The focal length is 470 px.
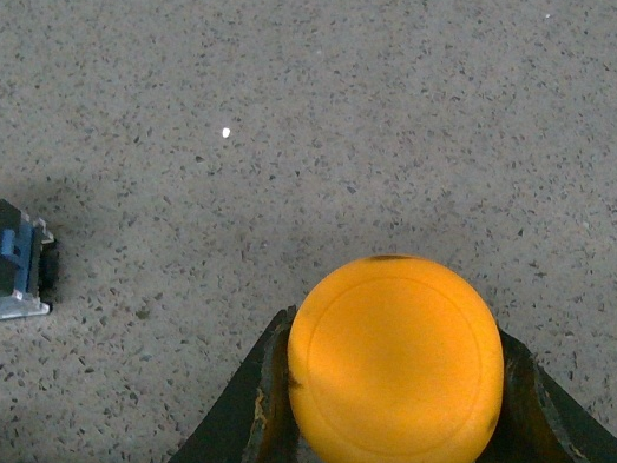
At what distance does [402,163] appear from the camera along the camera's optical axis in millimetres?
199

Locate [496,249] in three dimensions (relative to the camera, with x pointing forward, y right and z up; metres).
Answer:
(0.181, 0.073, -0.007)

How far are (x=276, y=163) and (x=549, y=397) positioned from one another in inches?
5.70

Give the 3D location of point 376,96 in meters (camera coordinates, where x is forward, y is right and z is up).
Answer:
(0.215, 0.032, 0.063)

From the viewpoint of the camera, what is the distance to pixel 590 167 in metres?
0.20

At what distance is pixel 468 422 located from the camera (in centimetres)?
7.4

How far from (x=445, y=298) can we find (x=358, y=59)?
0.17 metres

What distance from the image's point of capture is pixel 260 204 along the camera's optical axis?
0.19 m

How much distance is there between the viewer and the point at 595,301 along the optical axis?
173 millimetres

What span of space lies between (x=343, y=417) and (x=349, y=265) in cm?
2.6

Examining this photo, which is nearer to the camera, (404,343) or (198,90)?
(404,343)

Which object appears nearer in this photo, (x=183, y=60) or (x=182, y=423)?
(x=182, y=423)

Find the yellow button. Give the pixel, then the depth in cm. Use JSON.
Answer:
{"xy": [395, 371], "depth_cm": 7.8}

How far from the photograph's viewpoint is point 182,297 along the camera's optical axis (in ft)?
0.55

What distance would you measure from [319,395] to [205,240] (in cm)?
11.0

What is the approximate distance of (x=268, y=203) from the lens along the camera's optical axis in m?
0.19

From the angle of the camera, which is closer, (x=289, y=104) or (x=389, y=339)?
(x=389, y=339)

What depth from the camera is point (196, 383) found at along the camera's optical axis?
157mm
